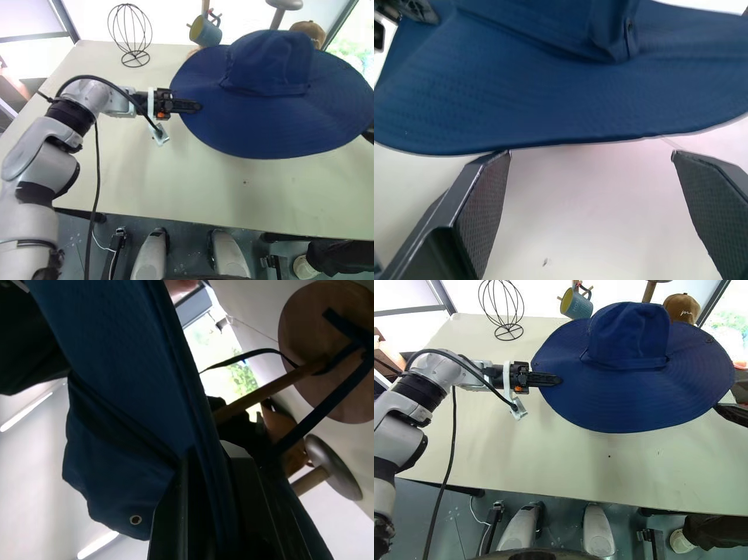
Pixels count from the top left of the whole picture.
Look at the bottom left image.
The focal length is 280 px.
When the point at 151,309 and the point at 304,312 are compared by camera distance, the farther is the point at 304,312.
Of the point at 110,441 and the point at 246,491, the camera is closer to the point at 246,491.
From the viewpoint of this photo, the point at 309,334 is 24.0 cm away.
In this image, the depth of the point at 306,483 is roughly 47.6 cm.
